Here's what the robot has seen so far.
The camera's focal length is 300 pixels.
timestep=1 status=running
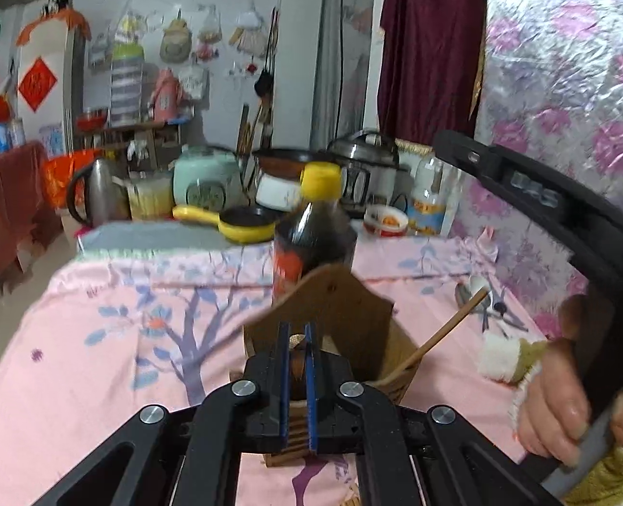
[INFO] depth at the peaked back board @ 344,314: 0.257 m
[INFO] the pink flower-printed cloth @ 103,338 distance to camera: 0.355 m
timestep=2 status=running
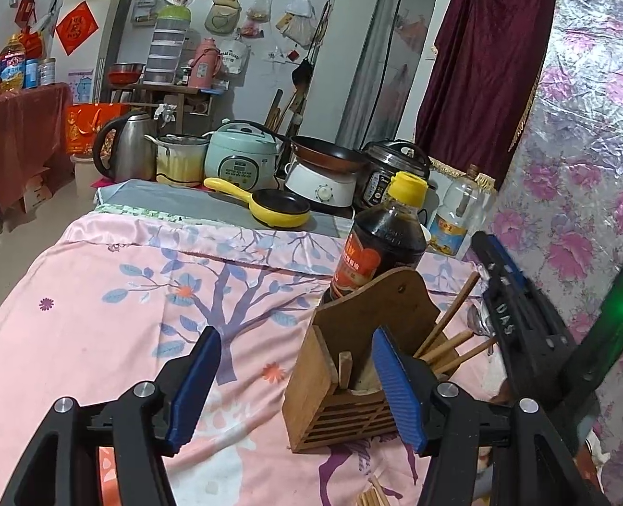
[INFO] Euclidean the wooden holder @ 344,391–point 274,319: 0.220 m
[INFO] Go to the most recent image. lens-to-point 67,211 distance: 1.329 m
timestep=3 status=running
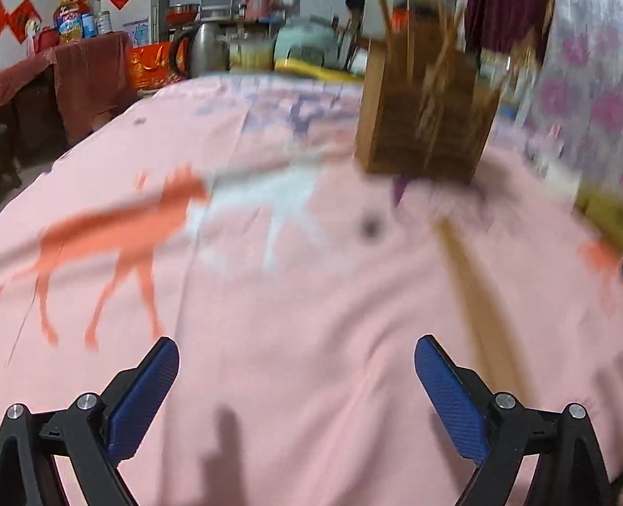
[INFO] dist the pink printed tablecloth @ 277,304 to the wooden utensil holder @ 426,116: 0.241 m
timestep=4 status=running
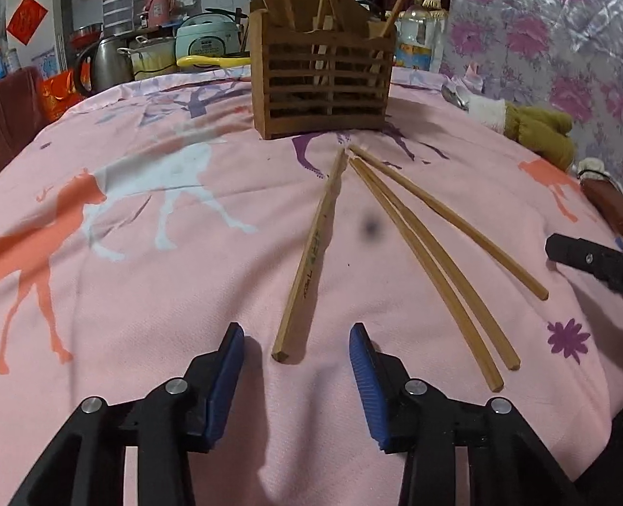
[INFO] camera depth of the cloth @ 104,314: 0.122 m
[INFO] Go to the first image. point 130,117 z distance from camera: 1.591 m
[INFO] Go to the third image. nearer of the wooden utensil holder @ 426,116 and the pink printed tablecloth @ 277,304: the pink printed tablecloth
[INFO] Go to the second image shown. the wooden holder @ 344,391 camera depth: 0.216 m
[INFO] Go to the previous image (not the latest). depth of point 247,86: 0.551 m
